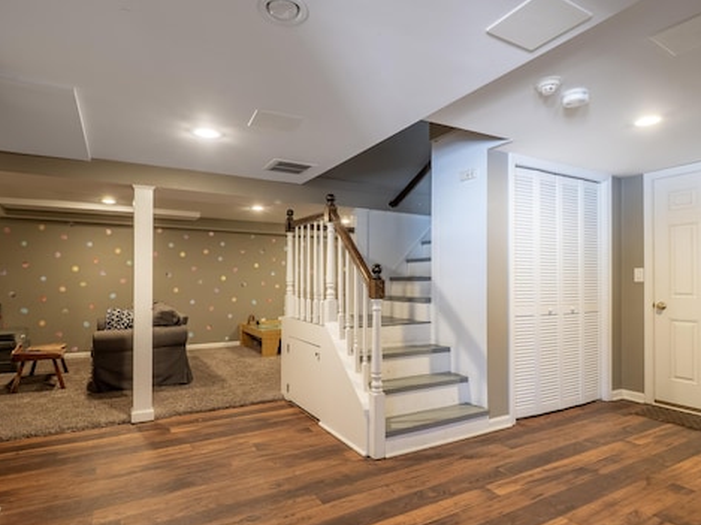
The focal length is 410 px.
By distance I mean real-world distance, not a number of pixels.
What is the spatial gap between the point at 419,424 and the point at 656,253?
280 cm

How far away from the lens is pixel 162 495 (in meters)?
2.03

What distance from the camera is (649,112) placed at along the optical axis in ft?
8.52

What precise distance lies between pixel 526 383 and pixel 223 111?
2993 mm

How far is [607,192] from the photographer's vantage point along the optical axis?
13.1ft

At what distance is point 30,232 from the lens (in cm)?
585

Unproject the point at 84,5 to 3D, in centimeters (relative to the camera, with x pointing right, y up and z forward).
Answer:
(-92, 88, 147)

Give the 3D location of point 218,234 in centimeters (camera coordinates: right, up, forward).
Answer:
(-232, 47, 719)

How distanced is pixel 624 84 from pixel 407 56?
1.22 m

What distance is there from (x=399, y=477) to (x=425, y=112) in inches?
80.7

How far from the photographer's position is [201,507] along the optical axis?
6.33ft

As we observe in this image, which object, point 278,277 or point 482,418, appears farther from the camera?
point 278,277

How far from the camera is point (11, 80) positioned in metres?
1.92

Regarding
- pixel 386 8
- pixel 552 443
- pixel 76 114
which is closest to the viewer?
pixel 386 8

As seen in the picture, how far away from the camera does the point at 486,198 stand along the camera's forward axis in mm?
3182

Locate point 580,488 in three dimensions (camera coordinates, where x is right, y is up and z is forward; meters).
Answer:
(1.25, -1.23, 2.19)

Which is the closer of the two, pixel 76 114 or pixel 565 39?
pixel 565 39

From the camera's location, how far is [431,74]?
193 centimetres

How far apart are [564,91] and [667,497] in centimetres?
218

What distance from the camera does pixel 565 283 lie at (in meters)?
3.67

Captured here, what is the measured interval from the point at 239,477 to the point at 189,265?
5236 millimetres

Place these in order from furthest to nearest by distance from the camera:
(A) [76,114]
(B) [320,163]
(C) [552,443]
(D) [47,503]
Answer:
1. (B) [320,163]
2. (C) [552,443]
3. (A) [76,114]
4. (D) [47,503]
